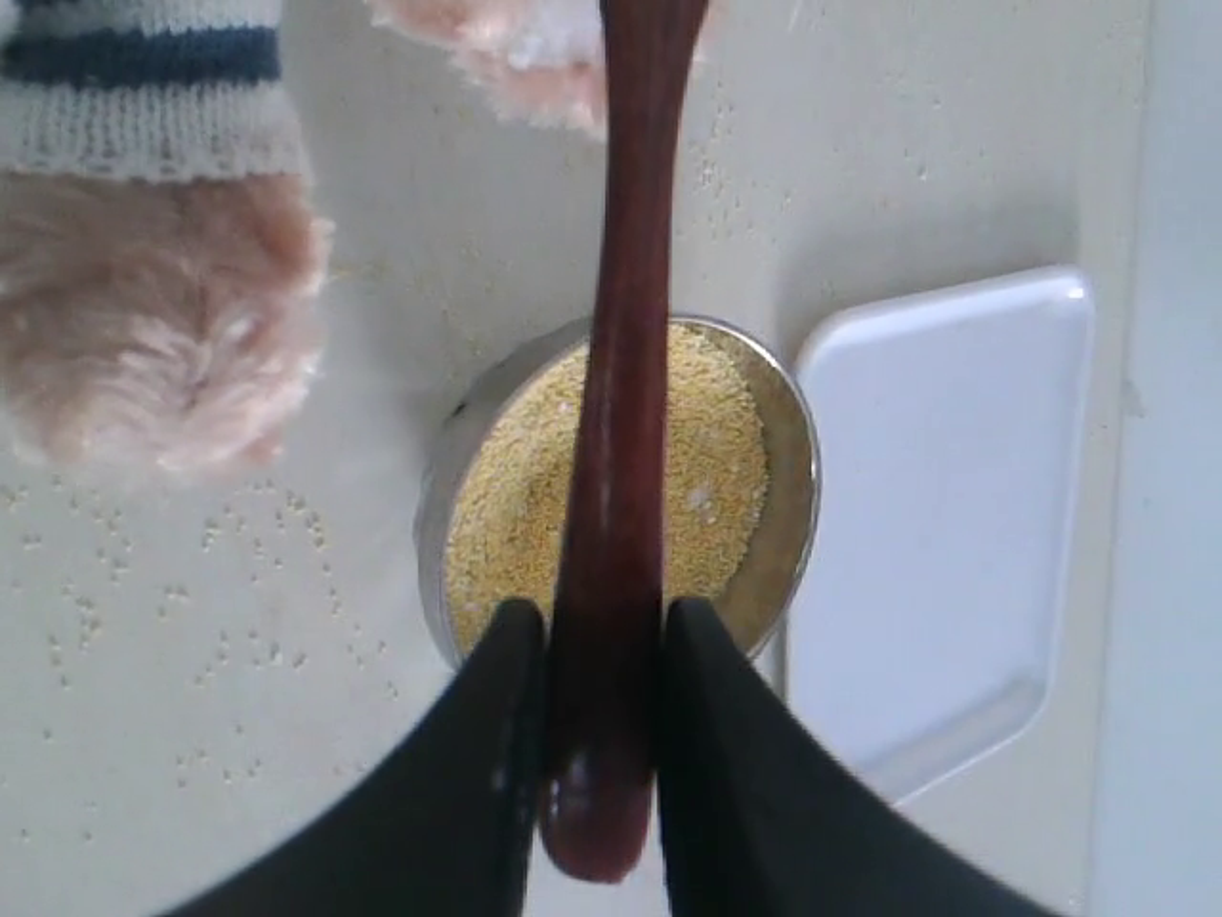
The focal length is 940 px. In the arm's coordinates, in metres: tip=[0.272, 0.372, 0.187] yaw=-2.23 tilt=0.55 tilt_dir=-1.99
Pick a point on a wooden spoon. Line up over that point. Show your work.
Wooden spoon: pixel (608, 591)
Where the gripper would land: (264, 391)
Error right in the image ≈ -0.005 m (measured parallel to the ground, though from here the point appears right of the landing spot)
Error up in the image ≈ 0.015 m (measured parallel to the ground, though from here the point appears below the landing spot)
Image right, in the arm's axes = (cos(yaw), sin(yaw)) = (cos(-2.23), sin(-2.23)) = (-0.612, -0.790)
Image up, in the arm's axes = (-sin(yaw), cos(yaw)) = (0.790, -0.612)
Move = error right × image right + error up × image up = -0.005 × (-0.612, -0.790) + 0.015 × (0.790, -0.612) = (0.015, -0.005) m
New position = tip + move = (0.272, 0.372) + (0.015, -0.005) = (0.287, 0.367) m
Length of the move = √(0.015² + (-0.005)²) = 0.016 m
Lined up to begin with (within 0.02 m)? 0.016 < 0.02, so yes
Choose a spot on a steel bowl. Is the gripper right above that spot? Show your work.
Steel bowl: pixel (757, 597)
Where the gripper would land: (264, 391)
Error right in the image ≈ 0.147 m
Error up in the image ≈ -0.075 m
Image right, in the arm's axes = (cos(yaw), sin(yaw)) = (cos(-2.23), sin(-2.23)) = (-0.612, -0.790)
Image up, in the arm's axes = (-sin(yaw), cos(yaw)) = (0.790, -0.612)
Move = error right × image right + error up × image up = 0.147 × (-0.612, -0.790) + (-0.075) × (0.790, -0.612) = (-0.149, -0.070) m
New position = tip + move = (0.272, 0.372) + (-0.149, -0.070) = (0.123, 0.302) m
Length of the move = √((-0.149)² + (-0.070)²) = 0.165 m
Lined up (within 0.02 m)? 0.165 ≥ 0.02, so no
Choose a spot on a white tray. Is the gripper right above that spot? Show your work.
White tray: pixel (948, 396)
Where the gripper would land: (264, 391)
Error right in the image ≈ 0.306 m
Error up in the image ≈ -0.029 m
Image right, in the arm's axes = (cos(yaw), sin(yaw)) = (cos(-2.23), sin(-2.23)) = (-0.612, -0.790)
Image up, in the arm's axes = (-sin(yaw), cos(yaw)) = (0.790, -0.612)
Move = error right × image right + error up × image up = 0.306 × (-0.612, -0.790) + (-0.029) × (0.790, -0.612) = (-0.210, -0.224) m
New position = tip + move = (0.272, 0.372) + (-0.210, -0.224) = (0.062, 0.148) m
Length of the move = √((-0.210)² + (-0.224)²) = 0.307 m
Lined up (within 0.02 m)? 0.307 ≥ 0.02, so no
